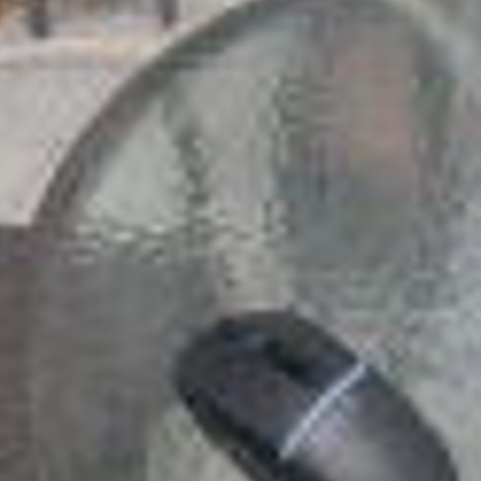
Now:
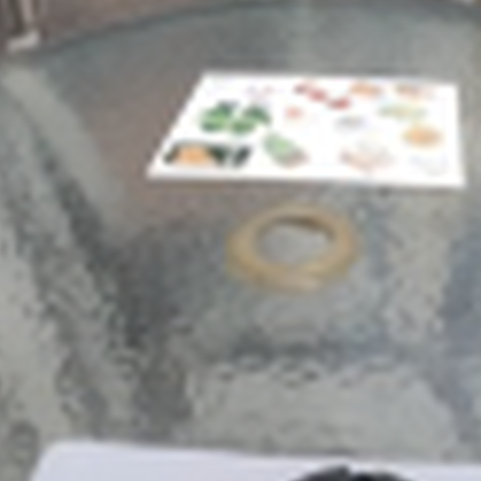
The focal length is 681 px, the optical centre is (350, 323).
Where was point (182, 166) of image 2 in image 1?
out of view
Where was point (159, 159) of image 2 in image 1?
out of view
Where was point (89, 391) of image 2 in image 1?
out of view
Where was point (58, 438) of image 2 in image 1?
out of view
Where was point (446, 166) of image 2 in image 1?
out of view
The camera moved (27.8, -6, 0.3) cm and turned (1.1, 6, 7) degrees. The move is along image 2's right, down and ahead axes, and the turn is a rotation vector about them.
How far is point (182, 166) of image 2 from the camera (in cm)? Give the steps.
Same point in image 1: out of view, so can't triangulate
Depth ≈ 45.7 cm
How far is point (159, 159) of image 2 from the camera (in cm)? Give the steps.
Same point in image 1: out of view, so can't triangulate
Depth ≈ 46.5 cm
